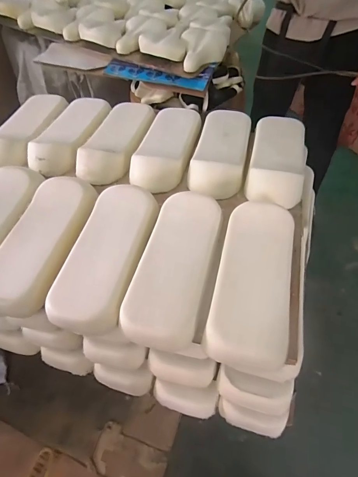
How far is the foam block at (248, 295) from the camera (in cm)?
68.9
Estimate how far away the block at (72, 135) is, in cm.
105.9
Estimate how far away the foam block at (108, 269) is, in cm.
74.7
